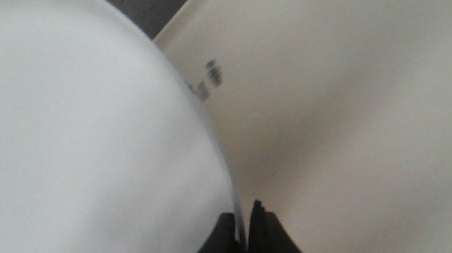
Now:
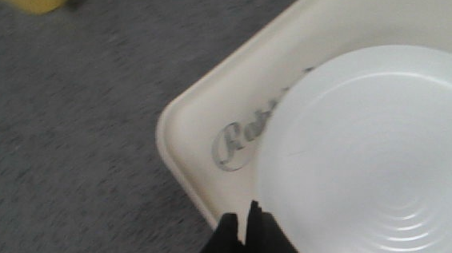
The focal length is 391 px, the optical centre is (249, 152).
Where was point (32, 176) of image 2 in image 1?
out of view
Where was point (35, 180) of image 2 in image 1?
out of view
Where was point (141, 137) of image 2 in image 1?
hidden
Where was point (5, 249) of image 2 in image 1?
out of view
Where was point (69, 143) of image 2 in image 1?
out of view
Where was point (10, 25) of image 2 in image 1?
out of view
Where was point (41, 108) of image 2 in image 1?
out of view
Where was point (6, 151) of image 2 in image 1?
out of view
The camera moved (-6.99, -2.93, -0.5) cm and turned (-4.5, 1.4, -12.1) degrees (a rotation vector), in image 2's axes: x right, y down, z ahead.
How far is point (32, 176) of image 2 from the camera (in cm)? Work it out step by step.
Match in image 1: out of view, so can't triangulate
Depth: about 31.6 cm
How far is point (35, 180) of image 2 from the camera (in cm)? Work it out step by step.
Match in image 1: out of view, so can't triangulate
Depth: about 31.5 cm
